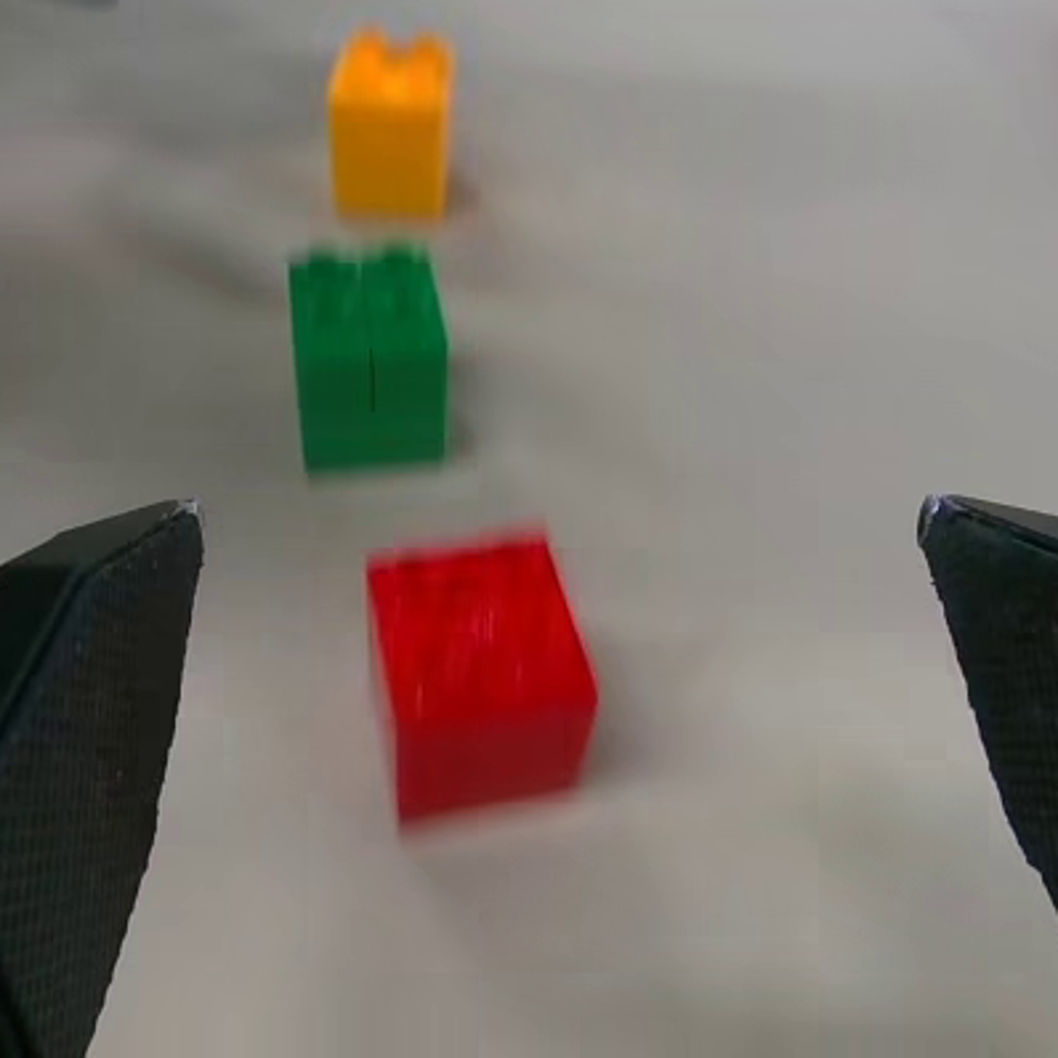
(1) Would a camera move just long enough to touch the yellow-orange cube seen at [392, 89] be too short to touch the red cube seen at [487, 673]?
Solution: No.
(2) Would a camera move just long enough to touch the yellow-orange cube seen at [392, 89] be too short to touch the red cube seen at [487, 673]?
Solution: No.
